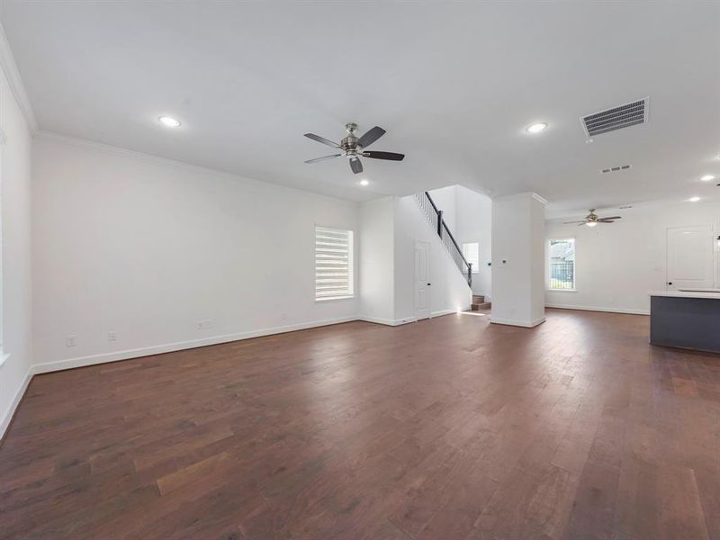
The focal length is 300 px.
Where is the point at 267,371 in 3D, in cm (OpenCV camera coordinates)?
(-117, 128, 377)

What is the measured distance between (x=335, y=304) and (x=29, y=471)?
5.28m

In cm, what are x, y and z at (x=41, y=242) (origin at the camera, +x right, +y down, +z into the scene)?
(-388, -33, 364)

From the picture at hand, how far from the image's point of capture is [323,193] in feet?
21.3

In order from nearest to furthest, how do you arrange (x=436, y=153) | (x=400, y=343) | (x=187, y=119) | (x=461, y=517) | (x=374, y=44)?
(x=461, y=517) < (x=374, y=44) < (x=187, y=119) < (x=436, y=153) < (x=400, y=343)

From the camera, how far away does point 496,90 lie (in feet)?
8.83

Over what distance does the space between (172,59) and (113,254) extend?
296cm

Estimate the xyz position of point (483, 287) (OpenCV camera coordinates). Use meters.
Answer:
(4.40, 0.62, 10.61)

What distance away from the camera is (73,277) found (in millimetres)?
3830

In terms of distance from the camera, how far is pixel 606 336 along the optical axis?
5.76 m

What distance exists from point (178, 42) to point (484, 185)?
5.23m

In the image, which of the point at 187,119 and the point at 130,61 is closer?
the point at 130,61

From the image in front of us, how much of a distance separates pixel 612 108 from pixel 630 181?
11.5 ft

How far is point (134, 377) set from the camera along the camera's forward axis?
11.6 ft

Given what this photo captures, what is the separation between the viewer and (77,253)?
386cm

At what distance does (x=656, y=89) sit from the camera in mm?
2660

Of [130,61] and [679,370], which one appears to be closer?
[130,61]

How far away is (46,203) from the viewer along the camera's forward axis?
12.0 feet

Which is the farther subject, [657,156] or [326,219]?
[326,219]

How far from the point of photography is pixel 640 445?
2.18 meters

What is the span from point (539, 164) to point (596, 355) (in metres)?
3.02

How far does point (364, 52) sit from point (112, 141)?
144 inches

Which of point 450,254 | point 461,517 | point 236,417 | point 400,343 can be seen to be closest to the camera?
point 461,517
